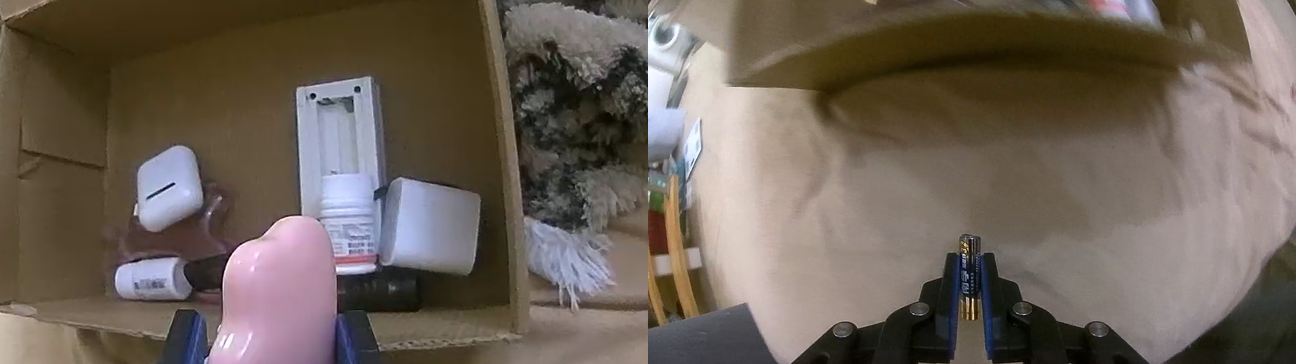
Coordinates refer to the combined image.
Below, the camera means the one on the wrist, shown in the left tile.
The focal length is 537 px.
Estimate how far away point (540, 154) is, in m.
0.249
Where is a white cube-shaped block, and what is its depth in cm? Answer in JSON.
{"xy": [432, 227], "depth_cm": 24.5}
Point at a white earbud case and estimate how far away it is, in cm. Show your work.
Location: (169, 188)
Endpoints: (135, 205), (199, 172)
Size in the image = √((199 − 135)² + (205 − 172)²) = 72 px
Physical size ≈ 4.5 cm
Distance = focal length × physical size ÷ size in the image = 537 × 4.5 ÷ 72 = 33.6 cm
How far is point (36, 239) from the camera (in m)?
0.323
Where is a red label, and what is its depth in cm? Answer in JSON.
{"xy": [357, 260], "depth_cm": 25.0}
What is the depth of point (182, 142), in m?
0.357
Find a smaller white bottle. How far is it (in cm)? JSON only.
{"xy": [149, 279], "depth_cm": 32.8}
